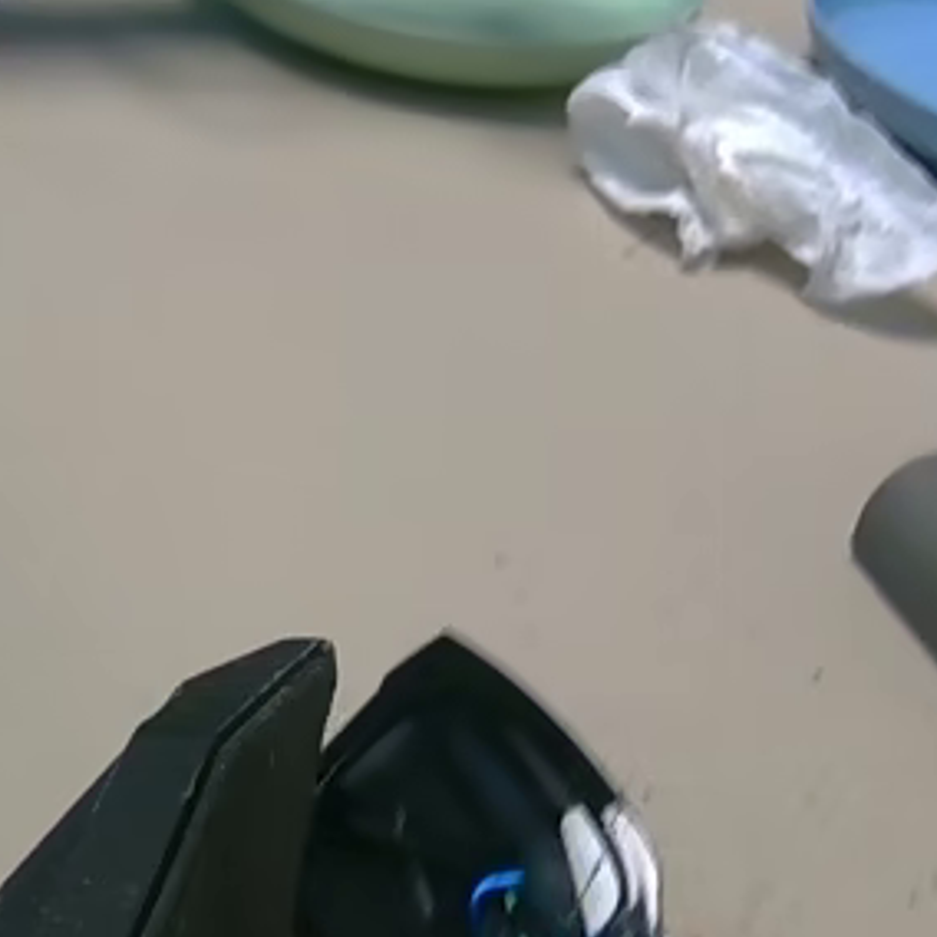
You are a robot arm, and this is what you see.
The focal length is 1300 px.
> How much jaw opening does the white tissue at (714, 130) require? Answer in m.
roughly 0.056 m
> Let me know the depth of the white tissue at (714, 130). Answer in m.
I'd say 0.360 m.
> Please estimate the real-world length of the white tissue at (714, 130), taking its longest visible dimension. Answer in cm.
10.3 cm or so.
